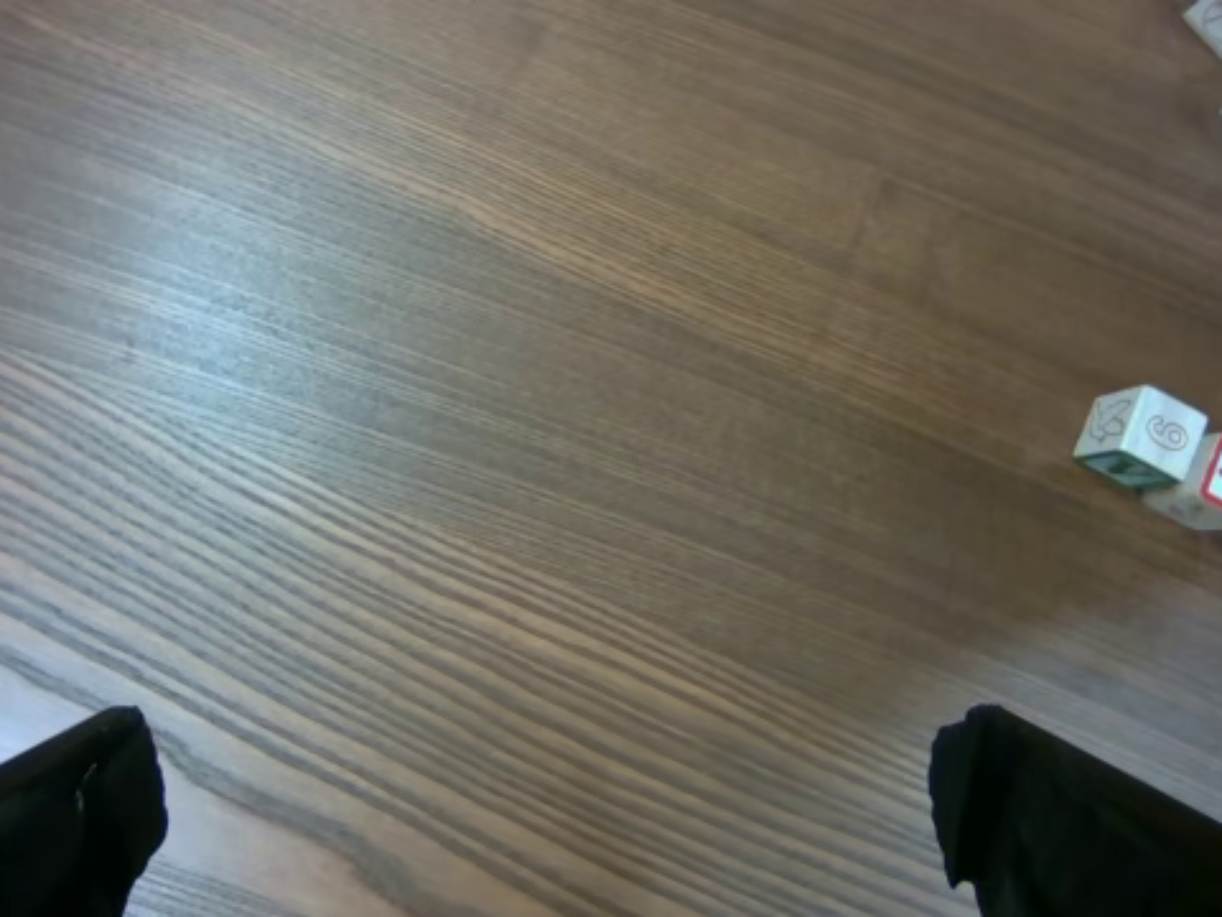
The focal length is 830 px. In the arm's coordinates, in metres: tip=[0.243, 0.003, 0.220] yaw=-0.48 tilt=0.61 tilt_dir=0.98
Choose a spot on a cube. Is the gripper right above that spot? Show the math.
Cube: at (1144, 429)
Where the gripper would land: (507, 634)
Error right in the image ≈ 0.252 m
Error up in the image ≈ 0.085 m
Image right, in the arm's axes = (cos(yaw), sin(yaw)) = (cos(-0.48), sin(-0.48)) = (0.887, -0.462)
Image up, in the arm's axes = (-sin(yaw), cos(yaw)) = (0.462, 0.887)
Move = error right × image right + error up × image up = 0.252 × (0.887, -0.462) + 0.085 × (0.462, 0.887) = (0.263, -0.041) m
New position = tip + move = (0.243, 0.003) + (0.263, -0.041) = (0.506, -0.038) m
Distance to move = √(0.263² + (-0.041)²) = 0.266 m
Lined up (within 0.02 m)? 0.266 ≥ 0.02, so no
